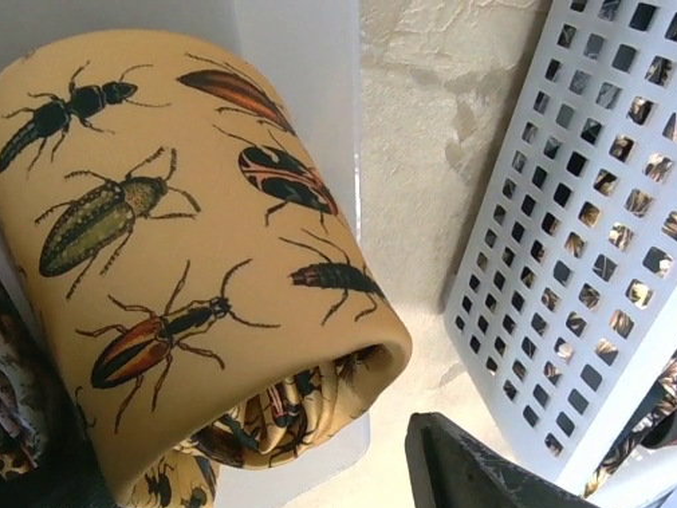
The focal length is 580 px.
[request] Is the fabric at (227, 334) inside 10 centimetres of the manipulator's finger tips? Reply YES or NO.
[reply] YES.
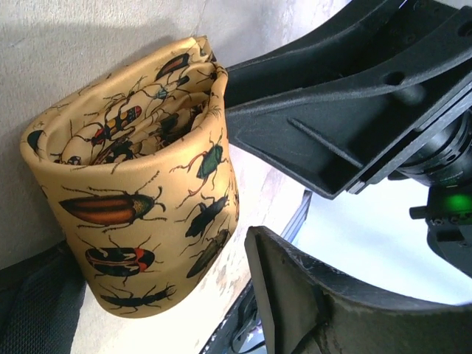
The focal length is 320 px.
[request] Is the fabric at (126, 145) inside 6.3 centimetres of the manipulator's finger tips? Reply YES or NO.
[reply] YES.
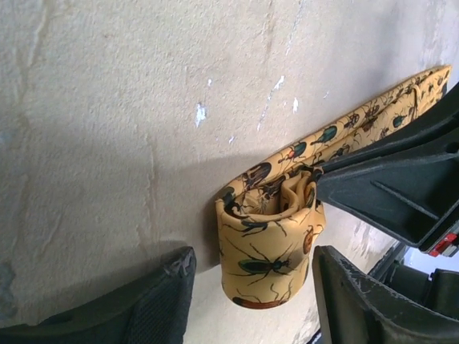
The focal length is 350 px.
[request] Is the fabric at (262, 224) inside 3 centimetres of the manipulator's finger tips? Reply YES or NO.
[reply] YES.
